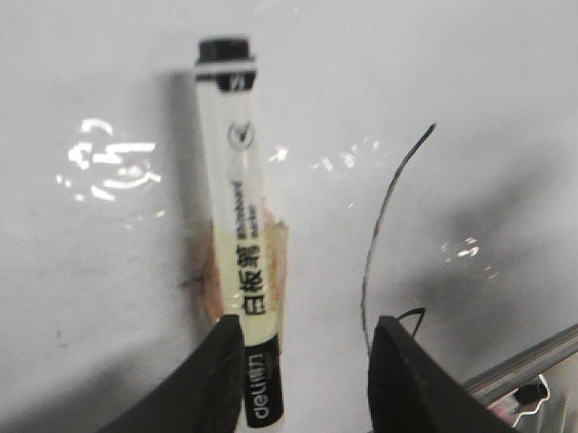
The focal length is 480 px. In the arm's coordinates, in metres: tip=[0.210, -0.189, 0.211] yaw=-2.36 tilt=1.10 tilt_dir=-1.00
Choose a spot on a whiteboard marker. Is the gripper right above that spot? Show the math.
Whiteboard marker: at (225, 70)
Where the gripper would land: (264, 391)
Offset right in the picture ~ -0.037 m
Offset up in the picture ~ 0.052 m
Picture right, in the arm's axes = (cos(yaw), sin(yaw)) = (cos(-2.36), sin(-2.36)) = (-0.710, -0.704)
Picture up, in the arm's axes = (-sin(yaw), cos(yaw)) = (0.704, -0.710)
Move = offset right * picture right + offset up * picture up = -0.037 * (-0.710, -0.704) + 0.052 * (0.704, -0.710) = (0.063, -0.011) m
Goal = tip + move = (0.210, -0.189) + (0.063, -0.011) = (0.273, -0.200) m
Length of the move = sqrt(0.063**2 + (-0.011)**2) = 0.064 m
Lined up (within 0.02 m)? 0.064 >= 0.02, so no
